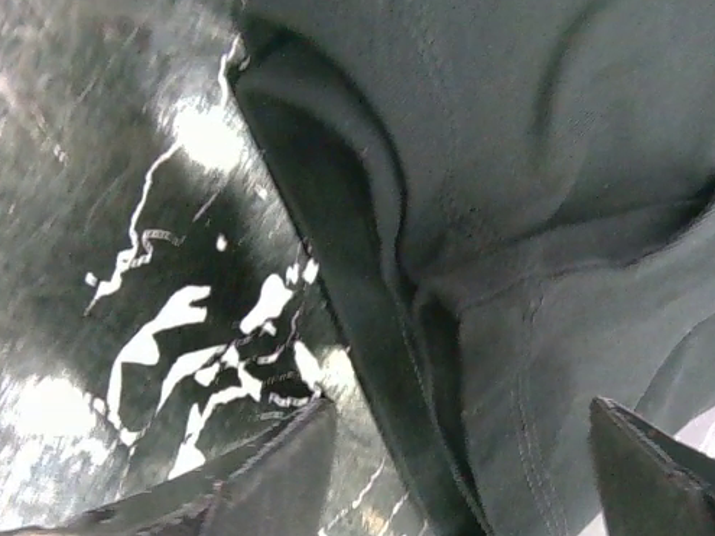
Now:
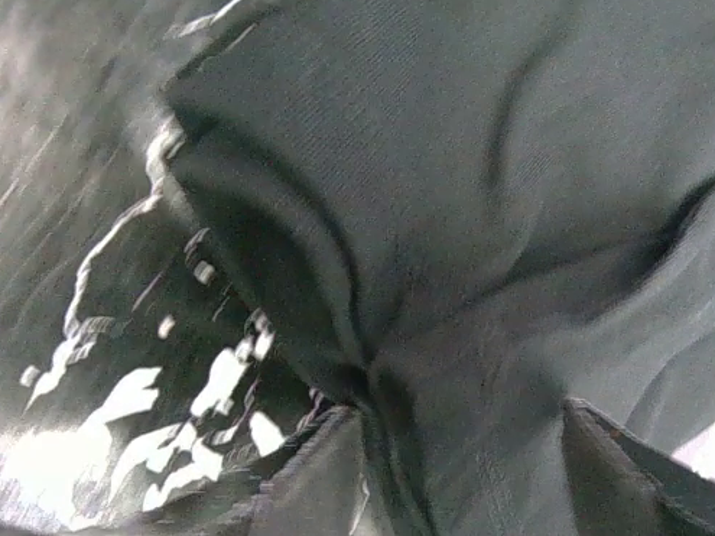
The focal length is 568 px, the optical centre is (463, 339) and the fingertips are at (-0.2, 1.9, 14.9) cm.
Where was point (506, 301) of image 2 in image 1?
[548, 242]
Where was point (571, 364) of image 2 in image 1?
[606, 310]
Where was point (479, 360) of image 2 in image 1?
[523, 291]
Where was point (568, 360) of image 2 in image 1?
[604, 305]
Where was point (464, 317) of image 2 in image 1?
[508, 252]
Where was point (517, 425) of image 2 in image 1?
[551, 367]
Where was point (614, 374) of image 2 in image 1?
[644, 329]
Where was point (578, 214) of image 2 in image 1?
[617, 171]
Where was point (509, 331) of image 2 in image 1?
[551, 268]
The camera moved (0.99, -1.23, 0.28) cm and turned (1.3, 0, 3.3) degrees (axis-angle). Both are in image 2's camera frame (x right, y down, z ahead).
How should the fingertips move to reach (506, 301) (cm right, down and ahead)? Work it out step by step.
In image 1: (548, 242)
Lens distortion: small
With the camera's turn undone = (548, 242) rotated by (-1.3, 0, -3.3) degrees = (542, 251)
Shift in y = 251 - 301 = -50 px
Pixels from centre = 251 - 339 = -88 px
Depth = (focal length × move down - pixels from centre × move ahead) / shift = (568 × (-1.23) - (-88) × 0.28) / (-50) = (-698.64 - (-24.64)) / (-50) = -674 / (-50) = 13.5 cm
Right of the camera = (x - centre x) × depth / focal length = (506 - 463) × 13.5 / 568 = 1.0 cm
Down from the camera = (y - centre y) × depth / focal length = (301 - 339) × 13.5 / 568 = -0.9 cm
From the fingertips = (right, down, depth) - fingertips = (1.0, -0.9, 13.5) - (-0.2, 1.9, 14.9) = (1.2, -2.8, -1.4) cm
Between the fingers? no
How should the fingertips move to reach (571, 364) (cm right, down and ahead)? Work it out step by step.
In image 1: (606, 310)
Lens distortion: small
With the camera's turn undone = (606, 310) rotated by (-1.3, 0, -3.3) degrees = (604, 315)
Shift in y = 315 - 364 = -49 px
Pixels from centre = 315 - 339 = -24 px
Depth = (focal length × move down - pixels from centre × move ahead) / shift = (568 × (-1.23) - (-24) × 0.28) / (-49) = (-698.64 - (-6.72)) / (-49) = -691.92 / (-49) = 14.1 cm
Right of the camera = (x - centre x) × depth / focal length = (571 - 463) × 14.1 / 568 = 2.7 cm
Down from the camera = (y - centre y) × depth / focal length = (364 - 339) × 14.1 / 568 = 0.6 cm
From the fingertips = (right, down, depth) - fingertips = (2.7, 0.6, 14.1) - (-0.2, 1.9, 14.9) = (2.9, -1.3, -0.8) cm
Between the fingers? maybe
